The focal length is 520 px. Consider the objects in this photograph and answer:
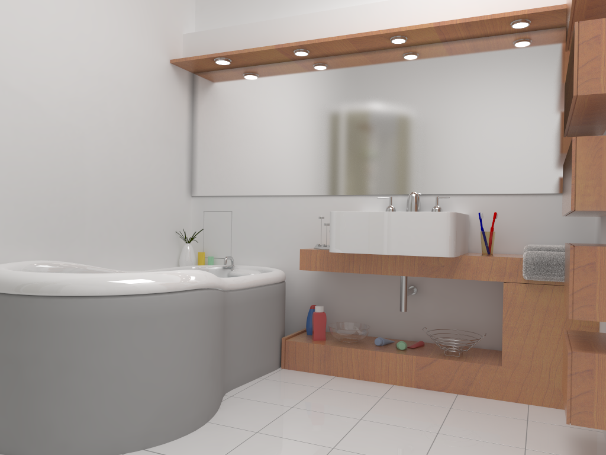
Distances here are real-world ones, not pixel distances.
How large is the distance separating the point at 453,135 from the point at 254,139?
1.32m

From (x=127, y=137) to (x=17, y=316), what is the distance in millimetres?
1587

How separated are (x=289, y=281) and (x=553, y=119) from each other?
1.83 meters

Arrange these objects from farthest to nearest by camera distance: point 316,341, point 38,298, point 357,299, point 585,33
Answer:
point 357,299, point 316,341, point 38,298, point 585,33

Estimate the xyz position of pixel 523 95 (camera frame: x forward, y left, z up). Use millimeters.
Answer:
(2878, -1209, 725)

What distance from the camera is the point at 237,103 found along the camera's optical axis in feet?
11.9

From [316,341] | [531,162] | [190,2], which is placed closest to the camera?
[531,162]

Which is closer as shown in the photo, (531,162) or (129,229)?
(531,162)

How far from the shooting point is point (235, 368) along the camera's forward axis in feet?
8.86

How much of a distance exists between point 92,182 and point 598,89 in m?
2.49

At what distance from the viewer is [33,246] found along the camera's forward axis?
262 cm

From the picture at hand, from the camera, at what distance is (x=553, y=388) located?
2495mm

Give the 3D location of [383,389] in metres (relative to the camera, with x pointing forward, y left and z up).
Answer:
(2.74, -0.42, -0.84)

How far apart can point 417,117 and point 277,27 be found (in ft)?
3.53

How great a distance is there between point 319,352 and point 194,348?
1039 millimetres

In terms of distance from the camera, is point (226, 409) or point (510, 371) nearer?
point (226, 409)

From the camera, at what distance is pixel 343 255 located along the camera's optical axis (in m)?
2.94

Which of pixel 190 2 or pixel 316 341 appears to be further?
pixel 190 2

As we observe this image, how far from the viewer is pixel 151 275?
6.58 ft

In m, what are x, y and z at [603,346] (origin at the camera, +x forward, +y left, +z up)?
(1.83, -1.05, -0.41)

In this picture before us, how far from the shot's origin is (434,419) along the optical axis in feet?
7.60

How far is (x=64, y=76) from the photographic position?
2.77 meters

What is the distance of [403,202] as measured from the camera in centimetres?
316
